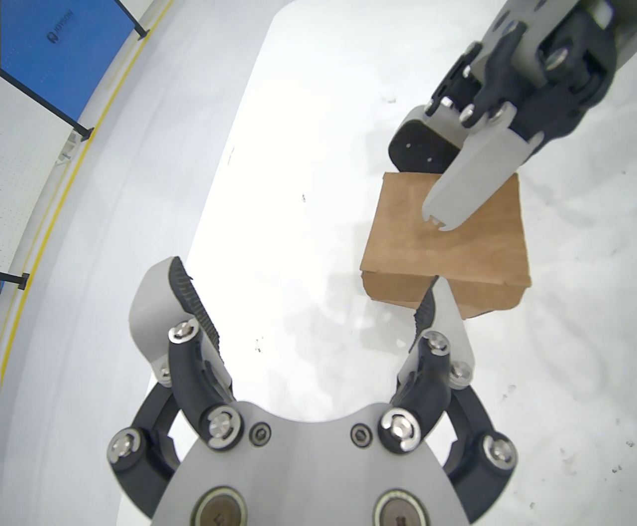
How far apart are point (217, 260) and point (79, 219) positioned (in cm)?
214.6

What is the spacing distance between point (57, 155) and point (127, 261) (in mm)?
1570

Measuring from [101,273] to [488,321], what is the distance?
6.254 feet

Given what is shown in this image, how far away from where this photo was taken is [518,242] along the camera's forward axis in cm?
11.3

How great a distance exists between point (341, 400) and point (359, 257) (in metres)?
0.13

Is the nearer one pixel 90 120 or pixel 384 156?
pixel 384 156

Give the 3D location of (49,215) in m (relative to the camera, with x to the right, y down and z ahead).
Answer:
(-2.215, -0.455, 1.866)

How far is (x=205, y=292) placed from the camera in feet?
0.94

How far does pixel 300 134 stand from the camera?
0.31 meters

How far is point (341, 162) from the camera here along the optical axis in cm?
28.0

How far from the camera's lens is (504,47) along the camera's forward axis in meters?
0.09

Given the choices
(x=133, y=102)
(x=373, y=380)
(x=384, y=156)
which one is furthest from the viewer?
(x=133, y=102)

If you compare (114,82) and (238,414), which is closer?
(238,414)

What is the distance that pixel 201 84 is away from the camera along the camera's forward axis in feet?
5.42

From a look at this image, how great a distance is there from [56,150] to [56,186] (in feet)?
1.00

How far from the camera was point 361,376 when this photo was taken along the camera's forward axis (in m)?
0.21

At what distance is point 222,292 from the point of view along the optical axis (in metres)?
0.28

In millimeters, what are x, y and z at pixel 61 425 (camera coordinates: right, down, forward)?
(-1423, 891, 1218)

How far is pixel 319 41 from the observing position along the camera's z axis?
0.35m

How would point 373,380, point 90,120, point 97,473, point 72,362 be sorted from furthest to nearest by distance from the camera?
point 90,120 → point 72,362 → point 97,473 → point 373,380

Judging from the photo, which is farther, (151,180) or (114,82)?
(114,82)

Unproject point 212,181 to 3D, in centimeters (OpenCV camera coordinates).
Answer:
(-55.3, -50.0, 133.5)
